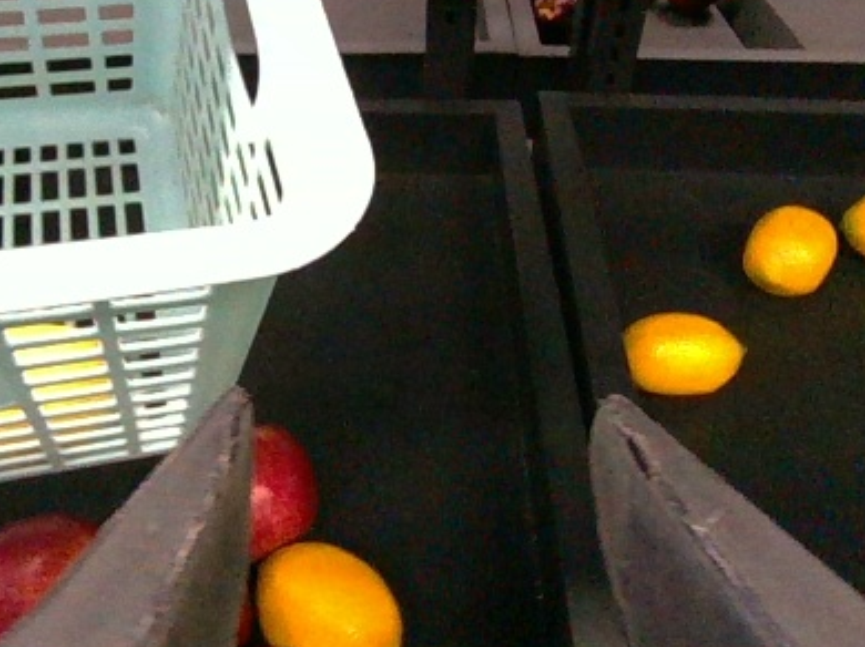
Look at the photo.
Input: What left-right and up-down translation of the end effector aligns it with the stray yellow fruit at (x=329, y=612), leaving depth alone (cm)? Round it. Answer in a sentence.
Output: Adjust 2 cm left and 31 cm down.
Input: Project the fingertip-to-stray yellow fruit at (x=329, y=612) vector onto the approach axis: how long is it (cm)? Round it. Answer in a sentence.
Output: That'd be 21 cm.
